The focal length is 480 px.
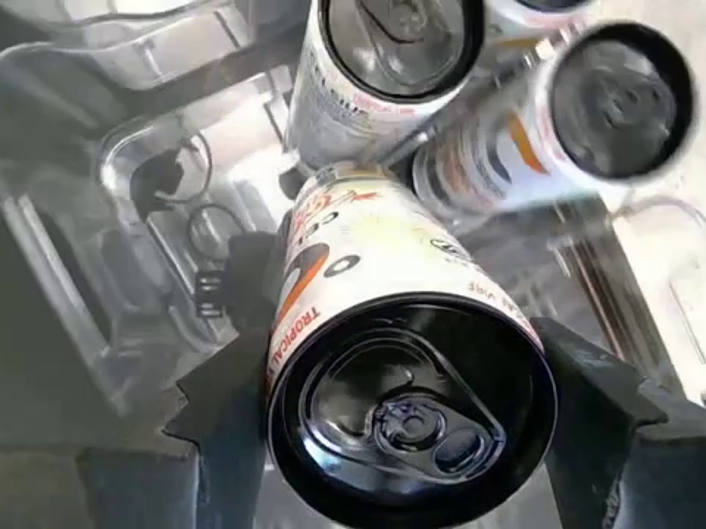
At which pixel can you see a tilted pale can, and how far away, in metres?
(374, 294), 0.079 metres

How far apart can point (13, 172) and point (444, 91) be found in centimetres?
25.8

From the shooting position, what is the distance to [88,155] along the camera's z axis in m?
0.280

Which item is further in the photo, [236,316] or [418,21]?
[236,316]

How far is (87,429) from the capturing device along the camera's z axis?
0.279 meters

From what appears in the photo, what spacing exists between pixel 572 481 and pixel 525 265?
275 millimetres

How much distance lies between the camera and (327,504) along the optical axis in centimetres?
8.5

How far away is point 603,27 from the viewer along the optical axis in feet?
0.531

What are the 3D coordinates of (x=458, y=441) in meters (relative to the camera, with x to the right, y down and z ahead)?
(0.019, 0.032, 0.086)

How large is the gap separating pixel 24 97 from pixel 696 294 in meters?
0.444

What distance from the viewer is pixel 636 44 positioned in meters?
0.165

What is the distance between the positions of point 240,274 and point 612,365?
24.1cm

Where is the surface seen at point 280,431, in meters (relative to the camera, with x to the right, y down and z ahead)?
(-0.013, 0.029, 0.083)

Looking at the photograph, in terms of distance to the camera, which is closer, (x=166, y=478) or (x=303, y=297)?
(x=166, y=478)

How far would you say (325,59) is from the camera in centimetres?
14.9

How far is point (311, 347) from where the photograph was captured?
0.081m

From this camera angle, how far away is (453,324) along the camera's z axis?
0.275 ft
